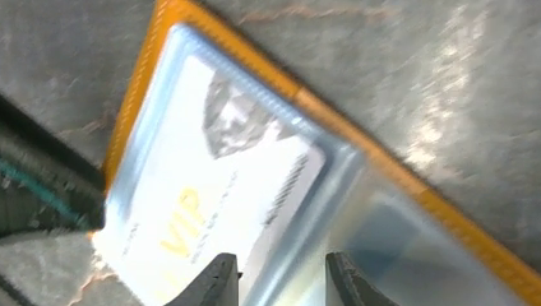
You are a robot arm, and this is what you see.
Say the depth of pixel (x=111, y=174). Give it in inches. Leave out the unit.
8.1
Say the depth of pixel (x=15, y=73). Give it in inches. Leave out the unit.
9.5
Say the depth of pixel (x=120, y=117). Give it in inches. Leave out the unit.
7.7
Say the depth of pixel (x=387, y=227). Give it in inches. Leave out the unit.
5.8
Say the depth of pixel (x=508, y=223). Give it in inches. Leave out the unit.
5.1
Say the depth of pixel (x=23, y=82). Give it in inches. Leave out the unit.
9.4
